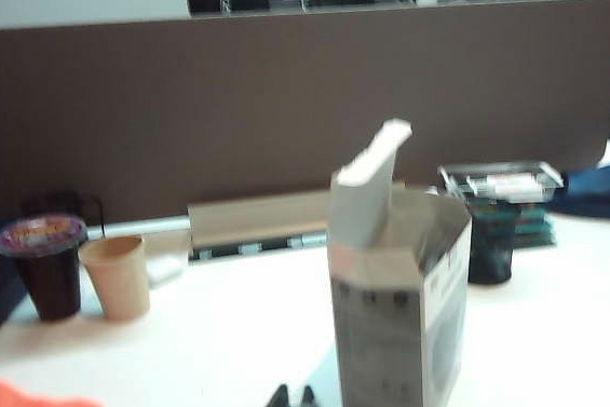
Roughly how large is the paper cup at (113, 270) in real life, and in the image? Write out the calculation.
True size ≈ 9.9 cm
Edge pixels: (110, 239), (118, 318)
Size in pixels = √((118 - 110)² + (318 - 239)²) = 79 px
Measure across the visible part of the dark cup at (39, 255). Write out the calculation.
True size ≈ 12.4 cm
Edge pixels: (39, 216), (39, 316)
Size in pixels = 316 - 216 = 100 px
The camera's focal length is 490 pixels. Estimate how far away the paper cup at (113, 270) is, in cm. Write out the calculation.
Depth = focal length × true size / size in pixels = 490 × 9.9 / 79 = 61.4 cm
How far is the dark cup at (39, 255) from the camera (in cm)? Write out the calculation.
Depth = focal length × true size / size in pixels = 490 × 12.4 / 100 = 60.8 cm
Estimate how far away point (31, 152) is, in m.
0.750
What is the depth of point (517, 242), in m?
0.736
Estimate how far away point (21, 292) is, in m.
0.656
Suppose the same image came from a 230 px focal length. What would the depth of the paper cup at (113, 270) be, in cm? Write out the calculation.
Depth = focal length × true size / size in pixels = 230 × 9.9 / 79 = 28.8 cm
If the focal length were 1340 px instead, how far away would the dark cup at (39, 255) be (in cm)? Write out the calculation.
Depth = focal length × true size / size in pixels = 1340 × 12.4 / 100 = 166.2 cm
